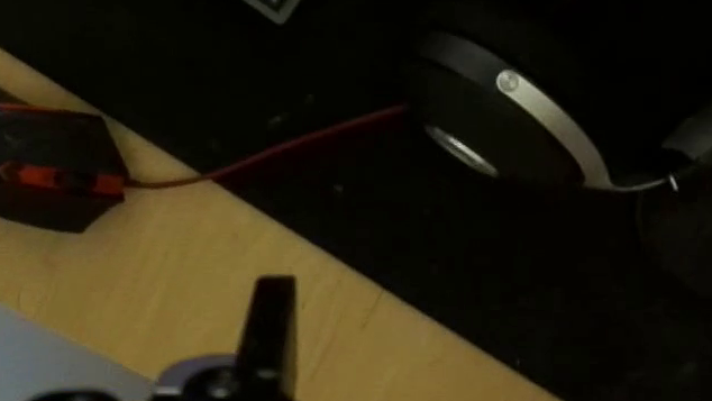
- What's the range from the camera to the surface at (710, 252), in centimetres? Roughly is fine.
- The surface at (710, 252) has a depth from the camera of 46 cm.
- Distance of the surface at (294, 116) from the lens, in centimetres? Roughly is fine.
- The surface at (294, 116) has a depth from the camera of 45 cm.
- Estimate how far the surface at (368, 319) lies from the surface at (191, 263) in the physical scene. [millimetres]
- In the real scene, the surface at (191, 263) and the surface at (368, 319) are separated by 109 mm, point to point.
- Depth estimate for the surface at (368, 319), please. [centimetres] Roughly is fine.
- The distance between the lens and the surface at (368, 319) is 49 cm.
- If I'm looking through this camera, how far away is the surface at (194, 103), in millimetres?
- Seen from the camera, the surface at (194, 103) lies at a depth of 450 mm.
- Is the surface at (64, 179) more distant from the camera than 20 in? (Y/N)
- N
